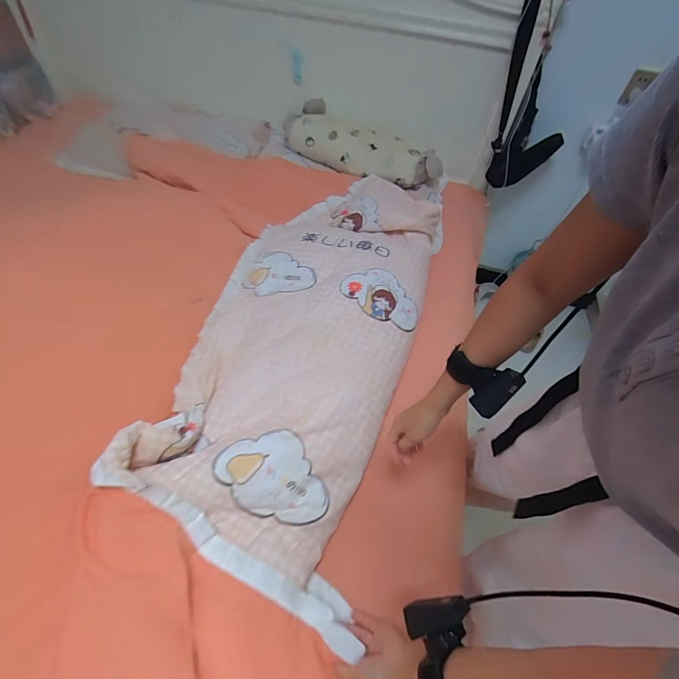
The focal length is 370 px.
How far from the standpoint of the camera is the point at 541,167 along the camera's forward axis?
126.4 centimetres

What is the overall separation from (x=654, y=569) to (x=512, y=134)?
122.6 cm

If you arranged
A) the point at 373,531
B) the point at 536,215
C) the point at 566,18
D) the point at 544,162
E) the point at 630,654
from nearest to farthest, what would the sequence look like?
the point at 630,654 → the point at 373,531 → the point at 566,18 → the point at 544,162 → the point at 536,215

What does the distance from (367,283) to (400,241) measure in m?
0.272

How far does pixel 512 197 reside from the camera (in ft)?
4.432

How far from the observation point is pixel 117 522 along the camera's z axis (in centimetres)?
57.1

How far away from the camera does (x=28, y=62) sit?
1.660 metres

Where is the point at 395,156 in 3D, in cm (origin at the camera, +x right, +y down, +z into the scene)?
(19.6, -63.5, 128.0)

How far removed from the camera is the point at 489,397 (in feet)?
1.596

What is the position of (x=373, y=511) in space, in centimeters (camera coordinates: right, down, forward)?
(6.7, 33.5, 72.0)

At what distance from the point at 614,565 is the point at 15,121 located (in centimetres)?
240.5

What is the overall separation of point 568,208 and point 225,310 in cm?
131.6

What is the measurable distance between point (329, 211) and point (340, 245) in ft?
0.854

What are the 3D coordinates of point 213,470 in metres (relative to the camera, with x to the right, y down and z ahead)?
(-0.219, 0.228, 0.641)

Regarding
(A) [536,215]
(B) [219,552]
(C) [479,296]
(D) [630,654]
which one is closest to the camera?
(D) [630,654]

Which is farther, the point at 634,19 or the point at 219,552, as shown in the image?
the point at 634,19

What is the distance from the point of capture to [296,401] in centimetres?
72.7

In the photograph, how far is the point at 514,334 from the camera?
0.446 m

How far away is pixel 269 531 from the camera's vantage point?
2.024 feet

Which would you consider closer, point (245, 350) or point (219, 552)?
point (219, 552)

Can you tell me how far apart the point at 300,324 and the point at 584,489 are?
2.000 ft

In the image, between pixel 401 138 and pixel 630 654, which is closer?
pixel 630 654

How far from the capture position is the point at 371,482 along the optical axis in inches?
29.94
